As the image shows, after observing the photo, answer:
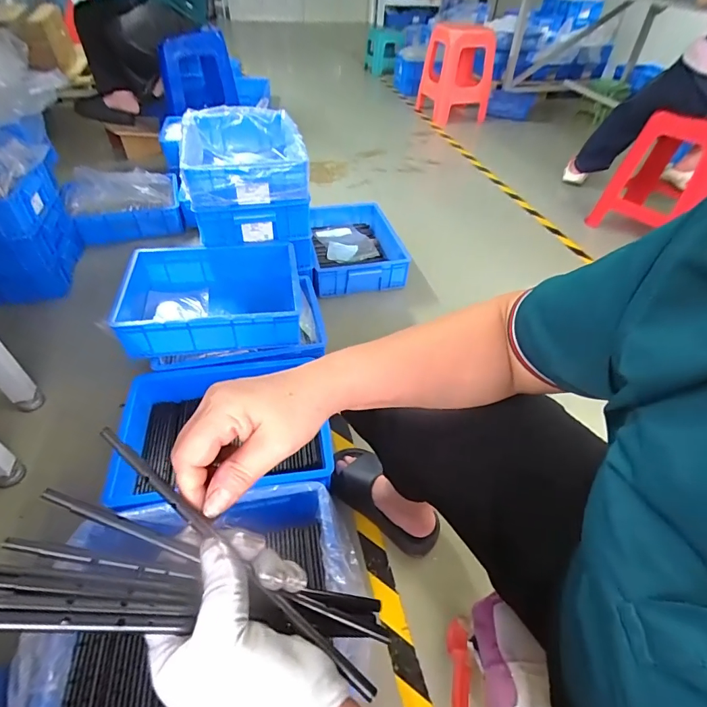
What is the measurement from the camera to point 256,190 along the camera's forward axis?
41.47 inches

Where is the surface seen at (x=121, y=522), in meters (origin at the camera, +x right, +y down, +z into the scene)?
(-0.133, 0.097, 0.236)

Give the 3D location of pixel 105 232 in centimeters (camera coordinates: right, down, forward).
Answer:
(-88.7, -43.2, 147.6)

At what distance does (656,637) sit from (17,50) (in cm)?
247.3

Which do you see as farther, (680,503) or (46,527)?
(46,527)

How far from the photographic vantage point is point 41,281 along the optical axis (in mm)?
1259

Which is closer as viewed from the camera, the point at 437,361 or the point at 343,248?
the point at 437,361

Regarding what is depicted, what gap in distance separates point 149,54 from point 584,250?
7.350 ft

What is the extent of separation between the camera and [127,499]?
2.327 feet

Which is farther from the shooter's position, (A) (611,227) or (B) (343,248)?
(A) (611,227)

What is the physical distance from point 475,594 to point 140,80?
2.525 m

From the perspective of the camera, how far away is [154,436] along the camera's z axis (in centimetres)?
87.1

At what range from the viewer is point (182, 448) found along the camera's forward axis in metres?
0.255

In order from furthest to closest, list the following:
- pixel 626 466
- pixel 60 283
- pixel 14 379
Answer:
pixel 60 283
pixel 14 379
pixel 626 466

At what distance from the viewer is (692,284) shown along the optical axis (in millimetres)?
197

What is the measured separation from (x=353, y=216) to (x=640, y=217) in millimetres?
1150

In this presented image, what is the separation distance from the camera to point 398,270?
4.187 ft

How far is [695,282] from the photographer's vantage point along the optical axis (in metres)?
0.195

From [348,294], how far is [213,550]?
1120 millimetres

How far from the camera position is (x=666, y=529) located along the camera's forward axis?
208 millimetres

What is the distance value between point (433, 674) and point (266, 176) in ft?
3.539

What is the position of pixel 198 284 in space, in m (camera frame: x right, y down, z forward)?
(-0.426, -0.189, 1.133)

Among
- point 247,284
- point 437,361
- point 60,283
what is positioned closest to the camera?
point 437,361
